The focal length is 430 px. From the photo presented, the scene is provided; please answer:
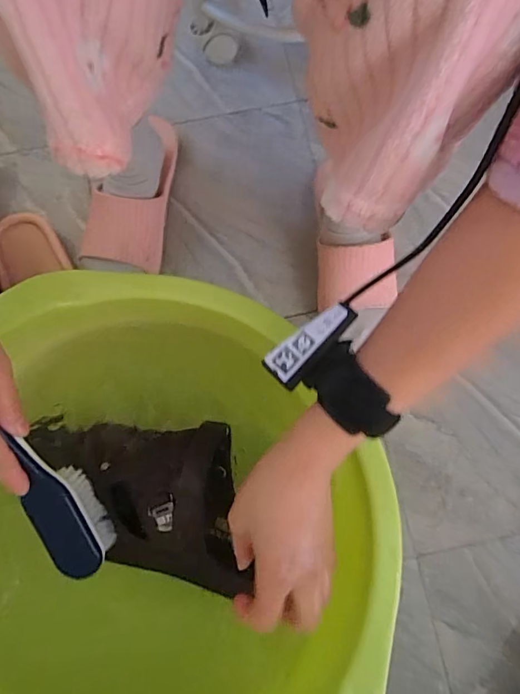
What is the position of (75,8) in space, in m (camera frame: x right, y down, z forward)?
(-0.090, -0.165, 0.208)

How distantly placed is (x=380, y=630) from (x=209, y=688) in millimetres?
154

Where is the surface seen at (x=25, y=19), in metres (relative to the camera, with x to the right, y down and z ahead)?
(-0.105, -0.147, 0.191)

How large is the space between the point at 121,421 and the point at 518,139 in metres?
0.359

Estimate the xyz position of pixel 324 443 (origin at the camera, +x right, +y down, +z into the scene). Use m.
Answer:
(0.040, 0.060, 0.266)

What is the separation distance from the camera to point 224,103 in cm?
60.6

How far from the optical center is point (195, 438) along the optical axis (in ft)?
1.206

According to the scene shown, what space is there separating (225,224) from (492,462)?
1.448 feet

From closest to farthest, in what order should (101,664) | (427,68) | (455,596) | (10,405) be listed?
1. (427,68)
2. (10,405)
3. (101,664)
4. (455,596)

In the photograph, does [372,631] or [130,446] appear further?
[130,446]

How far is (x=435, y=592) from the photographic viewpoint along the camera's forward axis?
1.561ft

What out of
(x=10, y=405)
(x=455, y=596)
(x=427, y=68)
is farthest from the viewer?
(x=455, y=596)

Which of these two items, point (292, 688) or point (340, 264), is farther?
point (340, 264)

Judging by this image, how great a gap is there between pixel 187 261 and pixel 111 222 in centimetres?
10.1

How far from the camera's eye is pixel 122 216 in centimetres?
50.5

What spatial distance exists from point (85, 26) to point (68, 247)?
1.170ft

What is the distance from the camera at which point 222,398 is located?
0.403 m

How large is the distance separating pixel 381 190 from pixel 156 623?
15.42 inches

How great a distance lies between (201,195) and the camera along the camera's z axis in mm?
567

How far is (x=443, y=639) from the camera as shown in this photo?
46.8cm

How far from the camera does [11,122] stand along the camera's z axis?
0.594m

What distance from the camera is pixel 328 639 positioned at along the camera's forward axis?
308 millimetres

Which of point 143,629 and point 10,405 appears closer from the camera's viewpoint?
point 10,405
